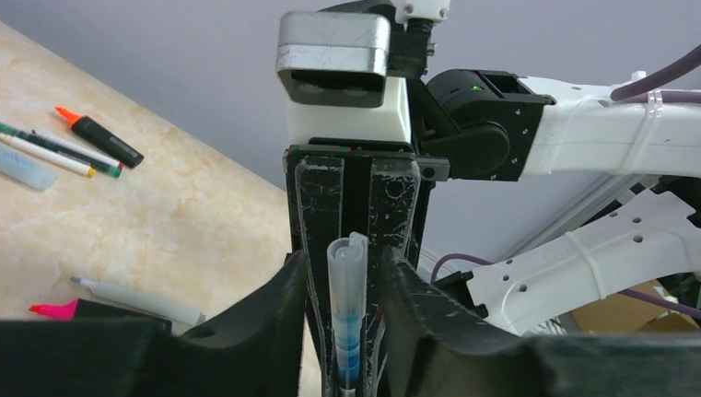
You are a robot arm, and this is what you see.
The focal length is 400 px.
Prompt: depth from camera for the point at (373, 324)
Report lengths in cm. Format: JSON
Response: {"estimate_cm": 17.9}

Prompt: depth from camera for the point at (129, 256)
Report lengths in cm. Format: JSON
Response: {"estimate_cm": 36.8}

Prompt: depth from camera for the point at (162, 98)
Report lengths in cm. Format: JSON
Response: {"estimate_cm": 60.2}

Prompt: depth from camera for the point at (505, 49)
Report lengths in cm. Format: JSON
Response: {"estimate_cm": 56.8}

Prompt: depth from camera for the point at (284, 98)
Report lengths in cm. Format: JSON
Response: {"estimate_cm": 60.5}

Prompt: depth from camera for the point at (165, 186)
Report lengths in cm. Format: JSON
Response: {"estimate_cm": 46.2}

